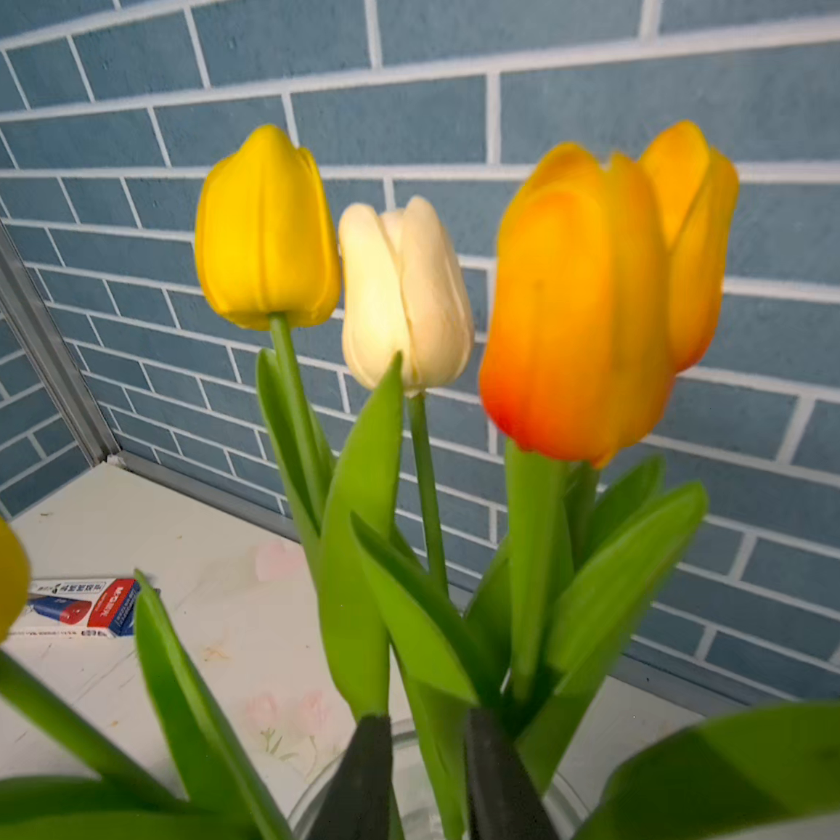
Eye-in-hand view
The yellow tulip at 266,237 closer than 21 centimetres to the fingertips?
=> Yes
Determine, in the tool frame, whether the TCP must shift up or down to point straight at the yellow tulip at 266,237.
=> Up
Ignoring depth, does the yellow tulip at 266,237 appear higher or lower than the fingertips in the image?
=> Higher
